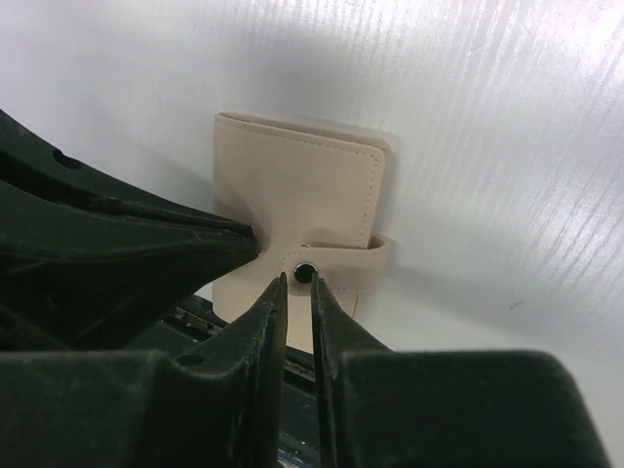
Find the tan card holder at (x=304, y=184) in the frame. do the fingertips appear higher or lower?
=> Lower.
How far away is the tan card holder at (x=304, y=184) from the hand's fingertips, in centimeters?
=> 4 centimeters.
